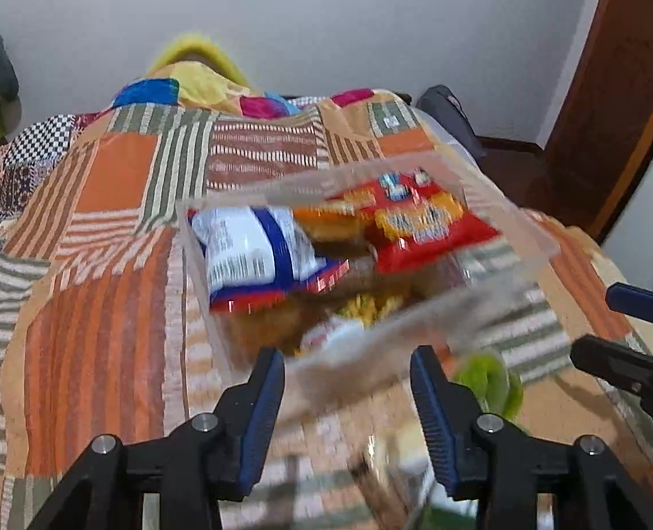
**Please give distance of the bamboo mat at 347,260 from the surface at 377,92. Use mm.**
No bamboo mat in view

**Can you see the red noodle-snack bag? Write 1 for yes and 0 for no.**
1

